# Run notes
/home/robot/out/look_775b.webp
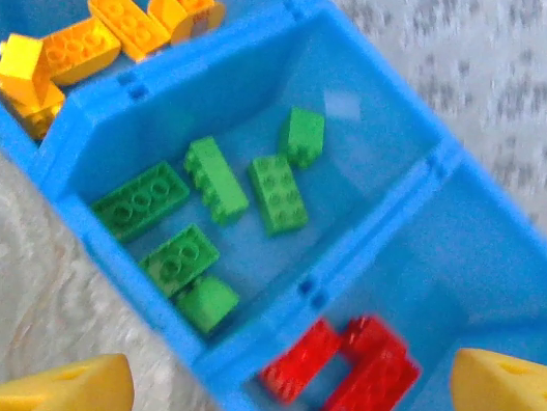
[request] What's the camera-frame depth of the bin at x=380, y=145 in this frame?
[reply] 0.337 m
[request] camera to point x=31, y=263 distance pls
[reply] 0.282 m
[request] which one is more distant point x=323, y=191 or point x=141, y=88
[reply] point x=323, y=191
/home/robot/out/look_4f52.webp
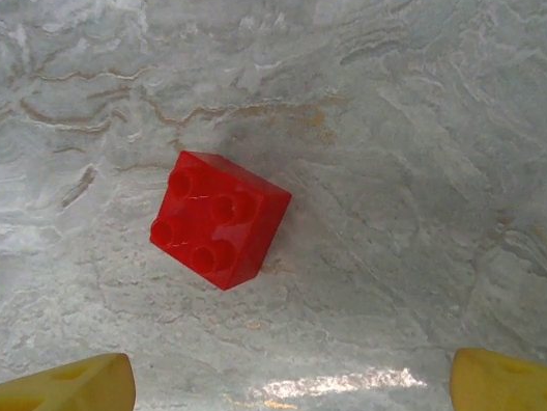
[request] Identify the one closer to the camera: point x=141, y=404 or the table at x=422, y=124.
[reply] the table at x=422, y=124
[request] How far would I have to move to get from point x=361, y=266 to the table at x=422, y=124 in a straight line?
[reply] 0.044 m
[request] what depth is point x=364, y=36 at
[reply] 0.117 m
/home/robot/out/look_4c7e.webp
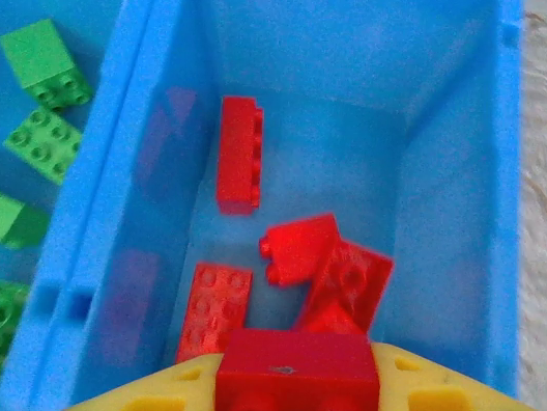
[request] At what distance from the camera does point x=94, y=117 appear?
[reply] 0.149 m
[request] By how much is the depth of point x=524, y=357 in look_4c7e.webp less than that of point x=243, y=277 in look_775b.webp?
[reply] 0.082 m
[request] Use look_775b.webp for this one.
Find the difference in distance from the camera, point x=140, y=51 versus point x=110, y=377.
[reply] 0.262 m
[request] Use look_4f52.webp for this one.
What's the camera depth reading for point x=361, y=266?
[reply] 0.120 m
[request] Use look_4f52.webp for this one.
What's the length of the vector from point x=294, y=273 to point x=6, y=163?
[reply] 0.145 m
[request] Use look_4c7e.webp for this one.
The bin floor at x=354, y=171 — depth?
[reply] 0.263 m
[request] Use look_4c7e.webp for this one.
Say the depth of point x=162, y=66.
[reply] 0.157 m
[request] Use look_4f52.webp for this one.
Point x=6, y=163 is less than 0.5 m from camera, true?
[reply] yes
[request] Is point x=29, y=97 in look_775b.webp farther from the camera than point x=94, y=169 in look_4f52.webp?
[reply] yes
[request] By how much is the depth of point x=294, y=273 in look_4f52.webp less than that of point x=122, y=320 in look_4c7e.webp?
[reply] 0.027 m
